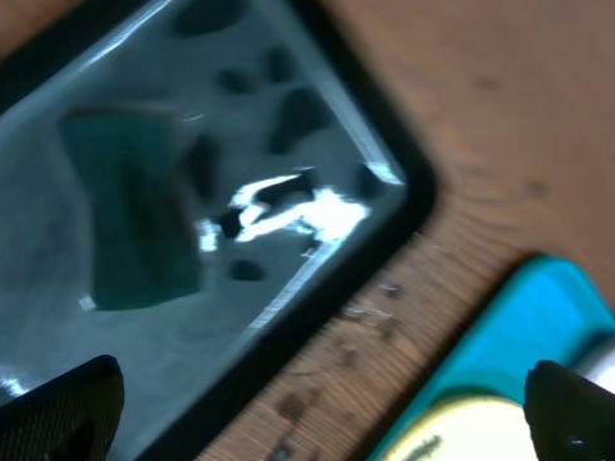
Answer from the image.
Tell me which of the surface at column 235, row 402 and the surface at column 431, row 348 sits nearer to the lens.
surface at column 235, row 402
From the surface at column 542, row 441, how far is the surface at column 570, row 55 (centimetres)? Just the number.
30.5
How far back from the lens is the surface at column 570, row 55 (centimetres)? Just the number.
29.4
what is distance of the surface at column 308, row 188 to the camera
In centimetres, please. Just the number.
24.3
